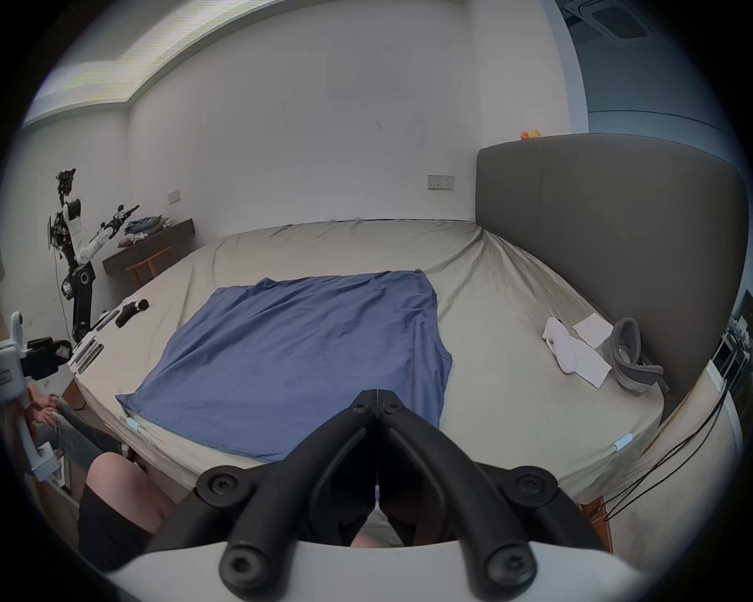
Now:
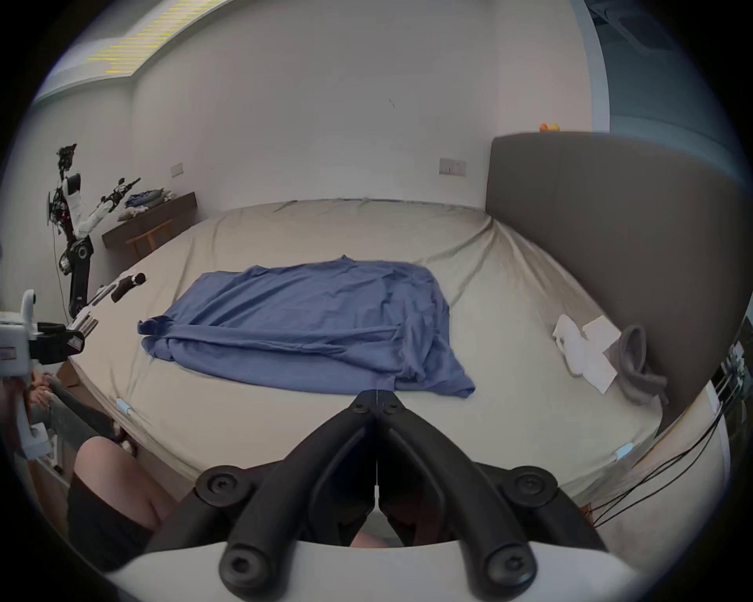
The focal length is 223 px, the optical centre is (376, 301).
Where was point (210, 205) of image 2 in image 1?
[208, 232]
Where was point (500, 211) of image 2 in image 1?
[489, 222]
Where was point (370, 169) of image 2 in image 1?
[361, 190]
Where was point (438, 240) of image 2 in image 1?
[429, 255]
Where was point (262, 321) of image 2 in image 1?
[265, 341]
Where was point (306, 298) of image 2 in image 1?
[305, 318]
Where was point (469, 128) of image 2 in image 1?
[454, 143]
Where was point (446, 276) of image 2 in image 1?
[437, 289]
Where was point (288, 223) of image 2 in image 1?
[285, 247]
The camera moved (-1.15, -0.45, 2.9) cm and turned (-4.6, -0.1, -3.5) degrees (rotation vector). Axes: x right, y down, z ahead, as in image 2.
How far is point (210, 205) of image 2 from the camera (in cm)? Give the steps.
Same point in image 1: (208, 232)
Lens distortion: too large to triangulate
Depth: about 139.1 cm
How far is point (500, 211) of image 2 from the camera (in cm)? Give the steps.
Same point in image 1: (489, 222)
Lens distortion: too large to triangulate
Depth: about 107.2 cm
